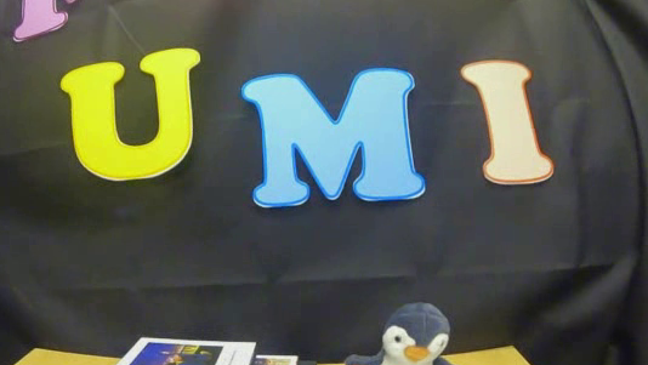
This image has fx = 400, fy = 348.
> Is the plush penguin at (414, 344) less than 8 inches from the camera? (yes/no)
No.
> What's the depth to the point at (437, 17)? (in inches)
31.6
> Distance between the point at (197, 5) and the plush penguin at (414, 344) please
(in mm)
872
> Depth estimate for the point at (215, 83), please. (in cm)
79.8
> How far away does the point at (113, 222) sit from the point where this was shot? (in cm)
78.9
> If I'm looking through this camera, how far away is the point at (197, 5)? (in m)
0.795
